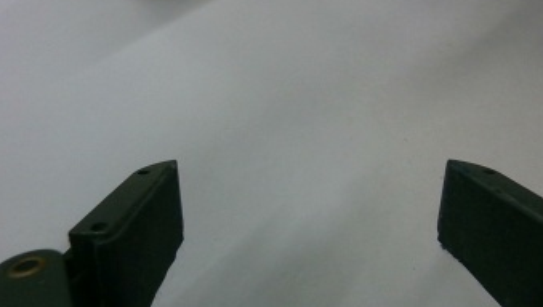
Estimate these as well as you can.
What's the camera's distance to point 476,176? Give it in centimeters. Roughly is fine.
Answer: About 7 cm.
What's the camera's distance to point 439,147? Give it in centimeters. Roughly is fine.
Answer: About 16 cm.
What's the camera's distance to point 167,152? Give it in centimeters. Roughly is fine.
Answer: About 16 cm.
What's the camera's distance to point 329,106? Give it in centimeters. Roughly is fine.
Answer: About 17 cm.
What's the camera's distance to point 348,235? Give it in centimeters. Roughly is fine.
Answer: About 14 cm.
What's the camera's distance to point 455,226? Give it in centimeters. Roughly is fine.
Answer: About 8 cm.
